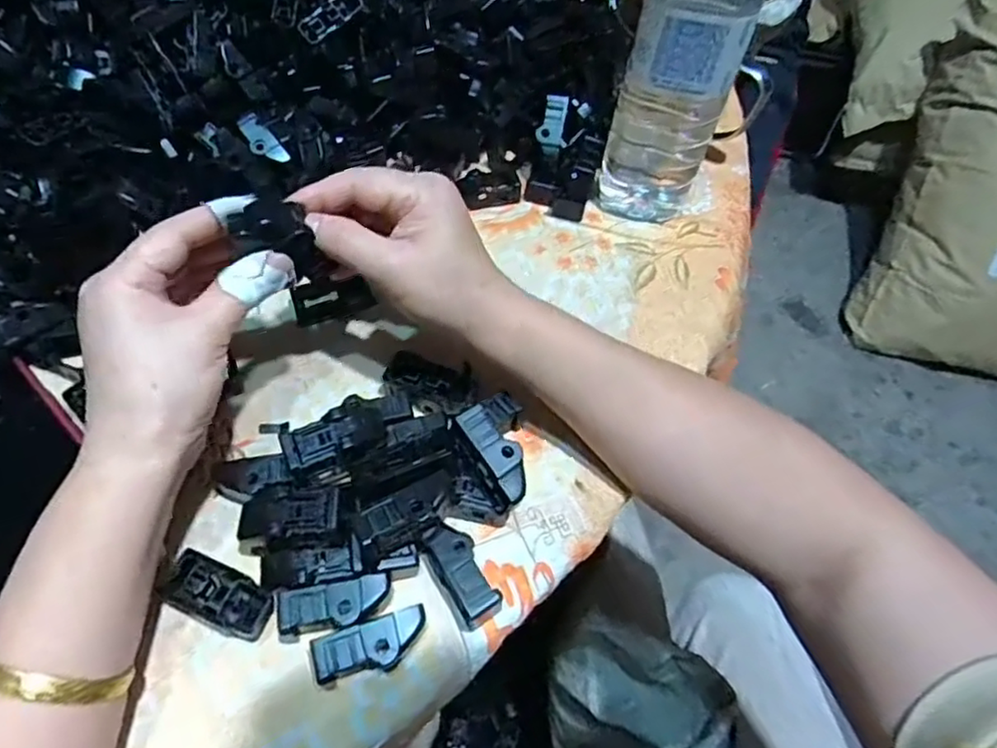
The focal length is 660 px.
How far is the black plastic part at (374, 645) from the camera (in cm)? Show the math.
Endpoints: (311, 660), (424, 623)
Real size ~ 5.1 cm
Size in the image = sqrt((424 - 311)**2 + (660 - 623)**2) = 119 px
Distance = focal length * real size / size in the image = 660 * 5.1 / 119 = 28.3 cm
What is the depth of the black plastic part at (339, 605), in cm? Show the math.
Endpoints: (276, 614), (389, 591)
Real size ~ 5.1 cm
Size in the image = sqrt((389 - 276)**2 + (614 - 591)**2) = 115 px
Distance = focal length * real size / size in the image = 660 * 5.1 / 115 = 29.3 cm
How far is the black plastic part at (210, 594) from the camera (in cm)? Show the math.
Endpoints: (169, 571), (267, 620)
Real size ~ 4.9 cm
Size in the image = sqrt((267 - 169)**2 + (620 - 571)**2) = 110 px
Distance = focal length * real size / size in the image = 660 * 4.9 / 110 = 29.4 cm
